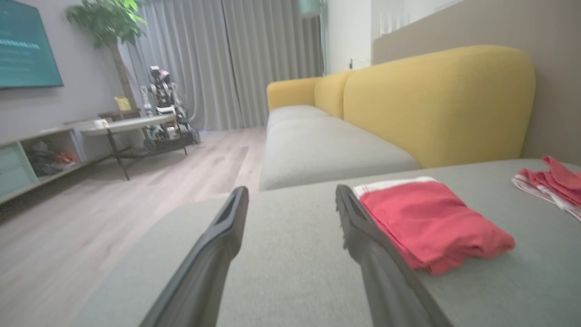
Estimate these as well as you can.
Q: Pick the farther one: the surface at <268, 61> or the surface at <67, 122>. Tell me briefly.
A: The surface at <268, 61>, by depth.
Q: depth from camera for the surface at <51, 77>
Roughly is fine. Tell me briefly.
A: 2.0 m, roughly.
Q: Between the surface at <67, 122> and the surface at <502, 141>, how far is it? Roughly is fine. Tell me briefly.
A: They're about 3.4 m apart.
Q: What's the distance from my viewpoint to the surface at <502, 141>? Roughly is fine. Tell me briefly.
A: Roughly 0.7 m from the viewpoint.
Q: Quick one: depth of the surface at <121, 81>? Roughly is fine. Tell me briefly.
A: Roughly 3.0 m.
